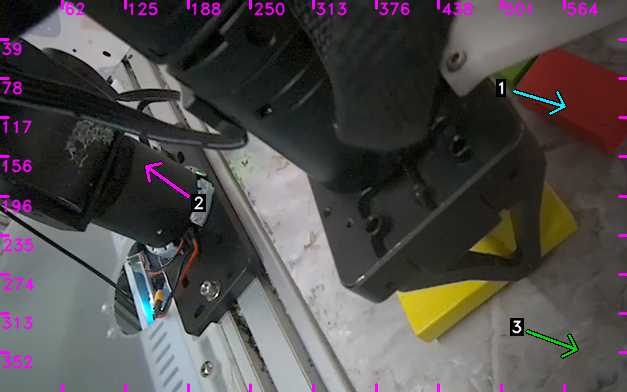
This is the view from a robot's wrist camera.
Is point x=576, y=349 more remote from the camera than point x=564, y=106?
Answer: No
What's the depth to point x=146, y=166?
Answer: Roughly 15.2 inches
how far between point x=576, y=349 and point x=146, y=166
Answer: Roughly 12.2 inches
